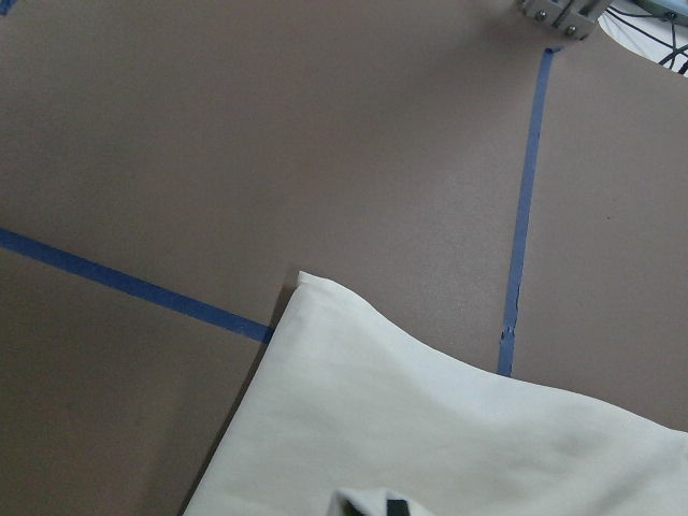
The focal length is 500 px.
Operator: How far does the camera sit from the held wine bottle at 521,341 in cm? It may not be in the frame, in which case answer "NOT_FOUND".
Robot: NOT_FOUND
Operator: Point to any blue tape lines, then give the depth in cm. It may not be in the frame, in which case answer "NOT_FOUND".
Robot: 118,283, 28.8 centimeters
